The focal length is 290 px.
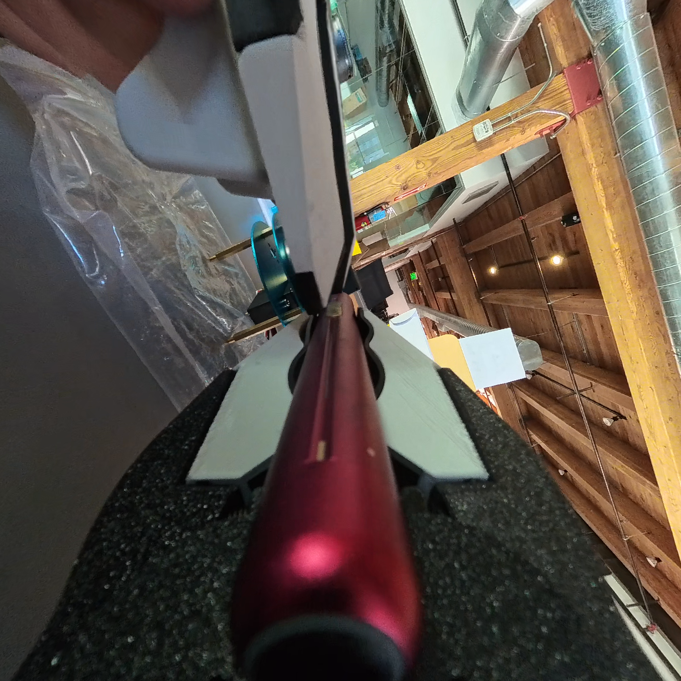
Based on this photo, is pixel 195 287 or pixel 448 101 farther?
pixel 448 101

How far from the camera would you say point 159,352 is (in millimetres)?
143

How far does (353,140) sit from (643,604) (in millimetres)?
8320

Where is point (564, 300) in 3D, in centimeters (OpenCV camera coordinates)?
(301.7, -54.1, 384.2)

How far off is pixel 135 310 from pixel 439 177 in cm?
293.7

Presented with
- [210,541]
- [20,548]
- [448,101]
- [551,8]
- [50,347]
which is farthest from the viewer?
[448,101]

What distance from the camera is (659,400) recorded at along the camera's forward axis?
2504 mm

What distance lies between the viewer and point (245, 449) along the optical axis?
2.71 inches

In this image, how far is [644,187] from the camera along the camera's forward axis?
1951 millimetres

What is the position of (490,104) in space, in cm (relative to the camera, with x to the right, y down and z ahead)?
(180.0, -282.4, 342.3)

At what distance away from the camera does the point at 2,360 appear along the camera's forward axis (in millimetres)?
87

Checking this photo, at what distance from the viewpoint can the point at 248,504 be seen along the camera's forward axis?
62 mm

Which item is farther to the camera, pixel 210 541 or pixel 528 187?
pixel 528 187

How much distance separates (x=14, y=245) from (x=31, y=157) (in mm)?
47

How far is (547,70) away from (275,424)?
4452mm

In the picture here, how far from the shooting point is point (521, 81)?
3.304 meters

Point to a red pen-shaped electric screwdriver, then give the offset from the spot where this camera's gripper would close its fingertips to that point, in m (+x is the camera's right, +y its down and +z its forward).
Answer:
[331,442], offset (-0.001, 0.034, -0.100)

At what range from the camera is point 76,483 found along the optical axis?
9.2 centimetres
